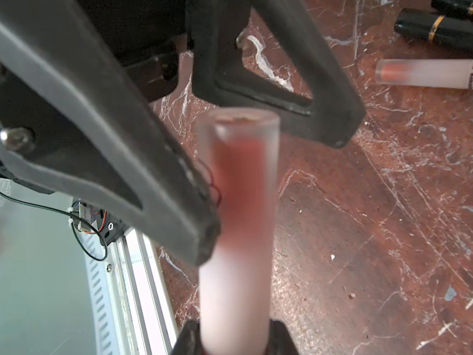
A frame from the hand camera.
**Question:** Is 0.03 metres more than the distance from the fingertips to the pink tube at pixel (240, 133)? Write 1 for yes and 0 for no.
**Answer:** 0

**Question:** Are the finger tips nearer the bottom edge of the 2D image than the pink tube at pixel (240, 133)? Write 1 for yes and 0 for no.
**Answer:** 1

